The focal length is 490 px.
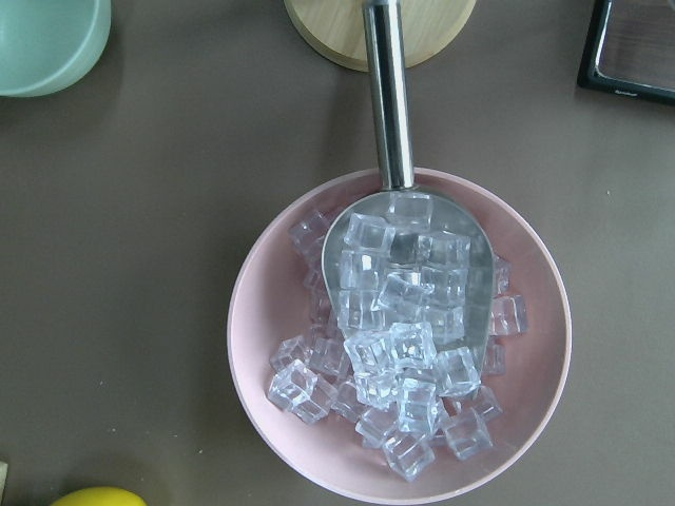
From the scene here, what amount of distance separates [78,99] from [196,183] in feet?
0.378

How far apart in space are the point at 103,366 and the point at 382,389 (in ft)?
0.773

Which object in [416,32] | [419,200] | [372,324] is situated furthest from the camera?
[416,32]

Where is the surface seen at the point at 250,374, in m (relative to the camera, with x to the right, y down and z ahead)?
(-0.055, 0.077, 0.305)

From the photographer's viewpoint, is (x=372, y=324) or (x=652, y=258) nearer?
(x=372, y=324)

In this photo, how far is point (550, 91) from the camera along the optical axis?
0.366 meters

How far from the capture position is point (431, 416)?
292 mm

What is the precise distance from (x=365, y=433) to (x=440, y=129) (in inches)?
8.91

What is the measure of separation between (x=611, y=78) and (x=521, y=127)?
0.070 m

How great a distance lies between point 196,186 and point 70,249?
0.376ft

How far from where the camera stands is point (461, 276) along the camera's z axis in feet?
0.945

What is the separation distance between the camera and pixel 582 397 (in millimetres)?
375

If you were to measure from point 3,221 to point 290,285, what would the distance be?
243 millimetres

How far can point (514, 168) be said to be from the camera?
37.0cm

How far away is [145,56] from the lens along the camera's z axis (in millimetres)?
380

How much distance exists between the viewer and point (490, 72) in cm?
36.8

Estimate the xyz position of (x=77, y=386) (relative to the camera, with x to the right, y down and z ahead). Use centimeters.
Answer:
(-21.1, 10.9, 39.4)

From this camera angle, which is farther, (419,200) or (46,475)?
(46,475)

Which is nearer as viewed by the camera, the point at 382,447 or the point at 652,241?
the point at 382,447

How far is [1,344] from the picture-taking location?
39.5cm

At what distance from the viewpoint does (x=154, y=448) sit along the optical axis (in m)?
0.393

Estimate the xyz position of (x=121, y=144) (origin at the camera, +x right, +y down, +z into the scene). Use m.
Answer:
(-0.171, -0.084, 0.384)

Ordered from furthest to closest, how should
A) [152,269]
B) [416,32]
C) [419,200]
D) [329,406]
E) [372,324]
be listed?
[152,269]
[416,32]
[329,406]
[372,324]
[419,200]
